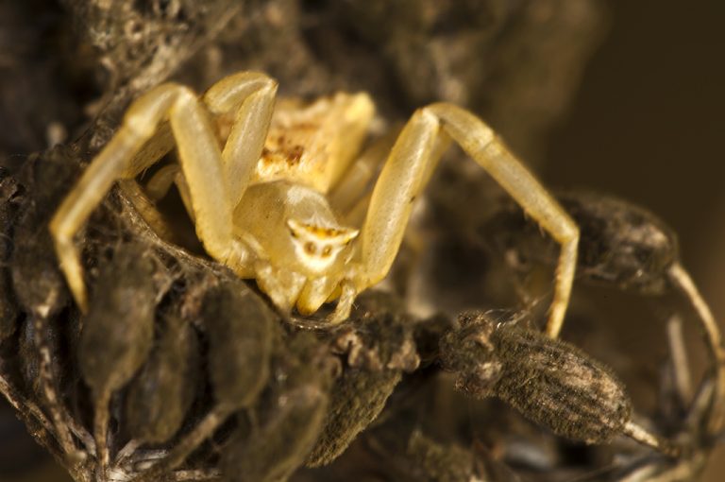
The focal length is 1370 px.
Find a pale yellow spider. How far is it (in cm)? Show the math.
Position in the image: (295, 185)
Edge pixels: (88, 170), (571, 219)
Apparent size = sqrt((571 - 88)**2 + (219 - 170)**2) = 485 px
Real size ~ 1.1 cm
Depth = focal length * real size / apparent size = 1370 * 1.1 / 485 = 3.1 cm
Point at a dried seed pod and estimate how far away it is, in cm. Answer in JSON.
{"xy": [600, 242], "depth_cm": 3.4}
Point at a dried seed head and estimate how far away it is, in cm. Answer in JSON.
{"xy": [539, 378], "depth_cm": 3.0}
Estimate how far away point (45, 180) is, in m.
0.028
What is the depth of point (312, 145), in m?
0.035
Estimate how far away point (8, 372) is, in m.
0.029
